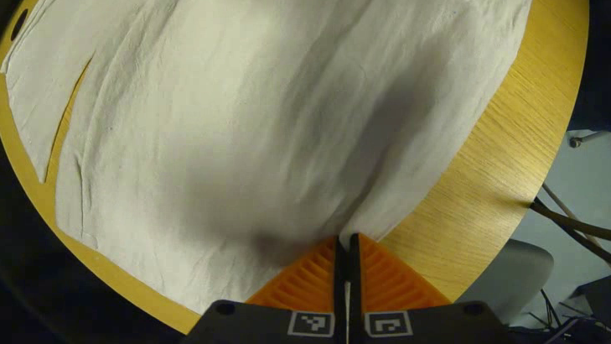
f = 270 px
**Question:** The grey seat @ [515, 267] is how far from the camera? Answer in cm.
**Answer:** around 45.1 cm

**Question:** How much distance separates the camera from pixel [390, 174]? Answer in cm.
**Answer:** around 13.3 cm

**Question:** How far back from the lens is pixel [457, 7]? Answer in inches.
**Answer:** around 4.1 in

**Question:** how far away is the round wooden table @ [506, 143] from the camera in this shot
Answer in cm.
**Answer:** around 12.4 cm

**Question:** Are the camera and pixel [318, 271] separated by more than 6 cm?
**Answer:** yes

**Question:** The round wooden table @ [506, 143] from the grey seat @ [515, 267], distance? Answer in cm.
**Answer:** around 56.4 cm

